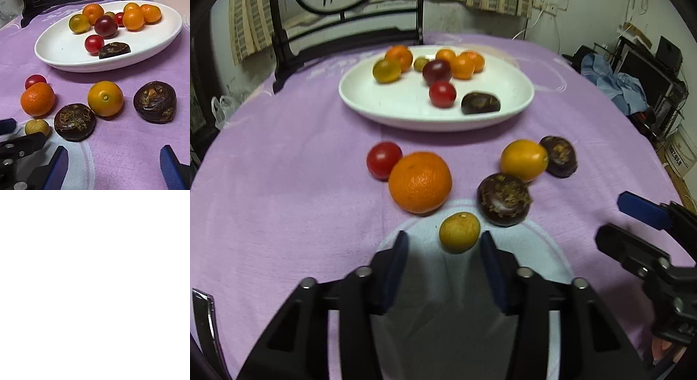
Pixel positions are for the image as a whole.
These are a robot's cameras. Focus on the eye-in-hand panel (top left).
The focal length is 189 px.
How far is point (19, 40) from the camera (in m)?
0.416
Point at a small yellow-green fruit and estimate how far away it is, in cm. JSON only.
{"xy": [37, 127], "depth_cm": 18.6}
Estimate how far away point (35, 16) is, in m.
0.561
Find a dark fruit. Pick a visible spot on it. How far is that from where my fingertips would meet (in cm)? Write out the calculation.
Where the fingertips would meet: pixel (117, 153), depth ≈ 12.9 cm
Dark fruit: pixel (155, 102), depth ≈ 17.7 cm
Forward = object depth − fingertip depth = 17.7 − 12.9 = 4.8 cm
Right of the fingertips ≈ 3.7 cm
Down from the fingertips ≈ -3.5 cm
Total distance = √(forward² + right² + down²) = √(4.8² + 3.7² + (-3.5)²) = 7.0 cm
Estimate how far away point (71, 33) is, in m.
0.363
